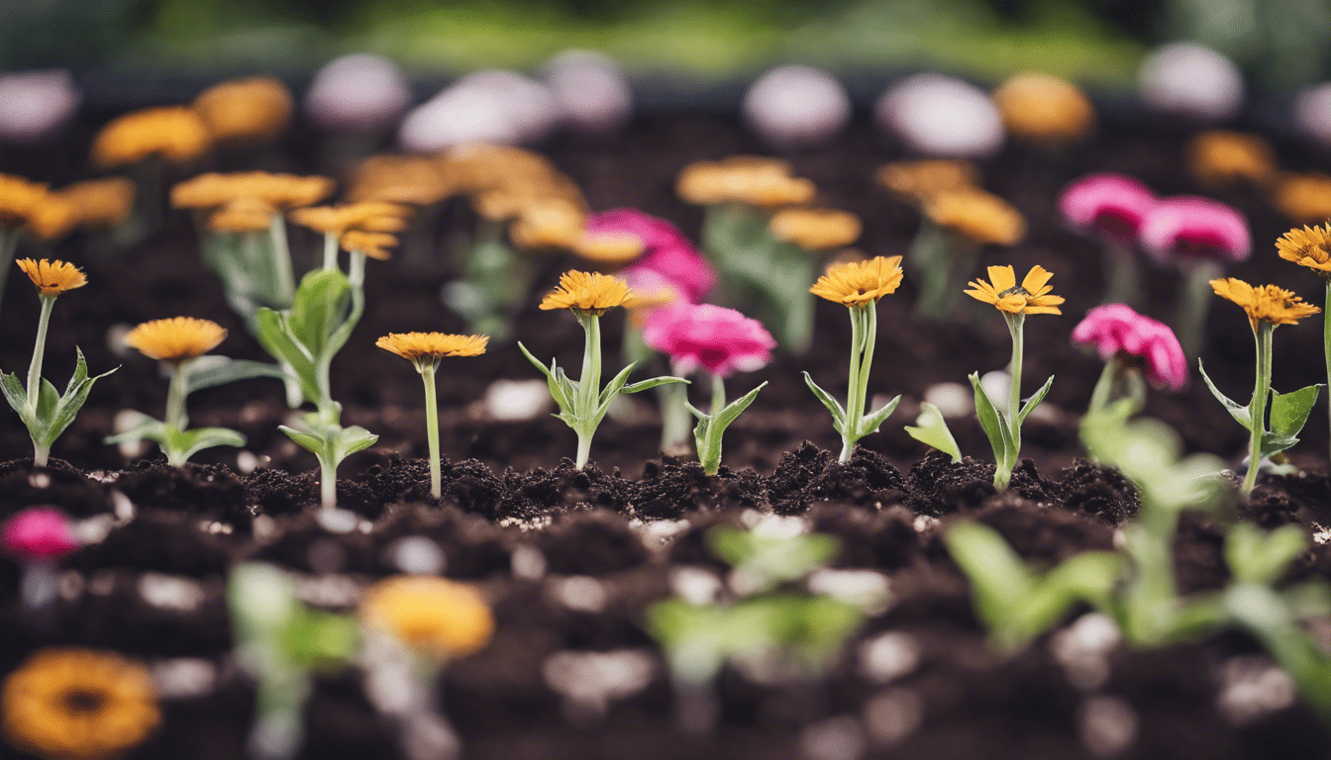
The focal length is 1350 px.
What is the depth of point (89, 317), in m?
1.019
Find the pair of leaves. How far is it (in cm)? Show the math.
Location: (176, 438)
Endpoints: (108, 436), (244, 444)
Size in the image = sqrt((244 - 108)**2 + (444 - 436)**2) = 136 px
Real size ~ 7.8 cm
Distance = focal length * real size / size in the image = 1350 * 7.8 / 136 = 77.4 cm
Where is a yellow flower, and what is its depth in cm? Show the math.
Location: (430, 616)
Endpoints: (364, 598), (492, 629)
Size in the image = sqrt((492 - 364)**2 + (629 - 598)**2) = 132 px
Real size ~ 5.6 cm
Distance = focal length * real size / size in the image = 1350 * 5.6 / 132 = 57.3 cm
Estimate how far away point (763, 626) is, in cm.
59.8
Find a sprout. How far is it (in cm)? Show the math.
Location: (863, 340)
Endpoints: (847, 461), (863, 261)
Size in the image = sqrt((863 - 847)**2 + (461 - 261)**2) = 201 px
Real size ~ 11.3 cm
Distance = focal length * real size / size in the image = 1350 * 11.3 / 201 = 75.9 cm
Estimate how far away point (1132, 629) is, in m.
0.640
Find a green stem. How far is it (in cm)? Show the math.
Location: (1258, 402)
Endpoints: (1250, 493), (1266, 323)
Size in the image = sqrt((1266 - 1250)**2 + (493 - 323)**2) = 171 px
Real size ~ 9.8 cm
Distance = focal length * real size / size in the image = 1350 * 9.8 / 171 = 77.4 cm
